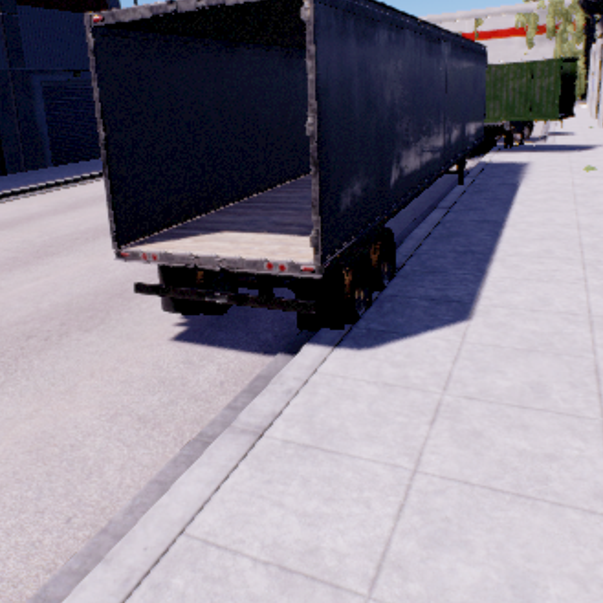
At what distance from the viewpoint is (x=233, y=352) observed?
7266mm

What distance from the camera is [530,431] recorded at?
5103mm

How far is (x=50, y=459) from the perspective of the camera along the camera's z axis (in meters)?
5.20

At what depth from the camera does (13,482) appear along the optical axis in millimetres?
4877

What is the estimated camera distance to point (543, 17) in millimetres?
66382

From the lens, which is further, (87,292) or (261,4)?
(87,292)

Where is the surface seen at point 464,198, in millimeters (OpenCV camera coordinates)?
(3937, -2600, 14868)

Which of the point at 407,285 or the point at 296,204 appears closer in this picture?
the point at 407,285

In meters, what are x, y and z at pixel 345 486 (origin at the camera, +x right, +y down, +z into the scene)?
(0.29, 1.31, 4.44)

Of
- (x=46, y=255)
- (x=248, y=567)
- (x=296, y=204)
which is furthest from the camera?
(x=46, y=255)

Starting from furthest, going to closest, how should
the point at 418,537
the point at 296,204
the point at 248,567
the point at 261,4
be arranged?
the point at 296,204
the point at 261,4
the point at 418,537
the point at 248,567

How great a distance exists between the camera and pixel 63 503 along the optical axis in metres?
4.65

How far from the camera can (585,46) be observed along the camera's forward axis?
67068mm

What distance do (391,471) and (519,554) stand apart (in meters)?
1.01

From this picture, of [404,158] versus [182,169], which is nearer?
[182,169]

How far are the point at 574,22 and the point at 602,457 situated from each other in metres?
73.7

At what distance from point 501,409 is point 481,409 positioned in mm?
166

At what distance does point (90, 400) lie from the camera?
20.3ft

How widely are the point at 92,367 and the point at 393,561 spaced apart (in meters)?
4.47

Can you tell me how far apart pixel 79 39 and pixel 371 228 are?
94.8 ft

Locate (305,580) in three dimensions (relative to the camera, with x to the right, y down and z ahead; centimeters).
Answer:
(0, 161, 363)

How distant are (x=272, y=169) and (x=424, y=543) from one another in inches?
324

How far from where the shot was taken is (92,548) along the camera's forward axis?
4095mm
